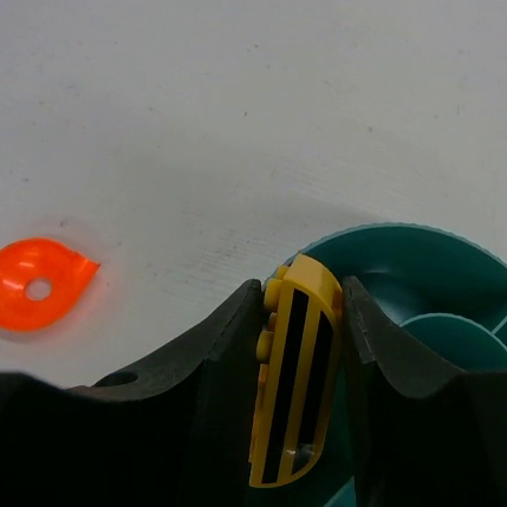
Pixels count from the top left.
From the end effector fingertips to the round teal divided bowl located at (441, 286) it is 10 cm.
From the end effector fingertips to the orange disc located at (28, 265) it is 17 cm.
